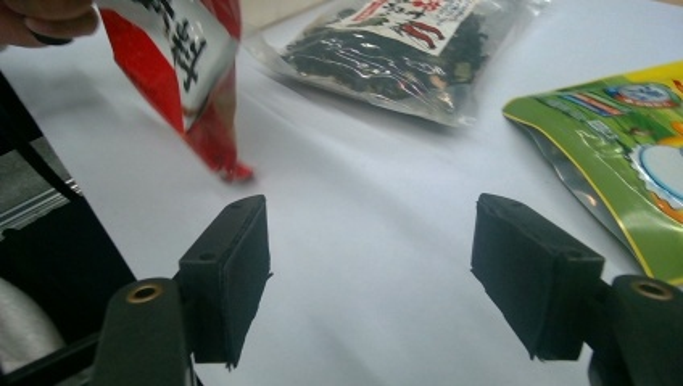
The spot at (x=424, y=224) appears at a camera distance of 19.4 centimeters.
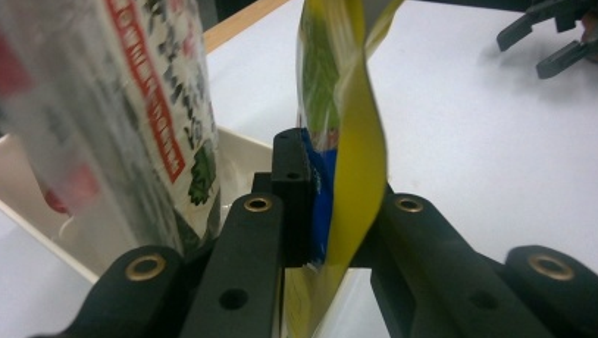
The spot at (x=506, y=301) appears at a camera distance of 5.1 centimeters.
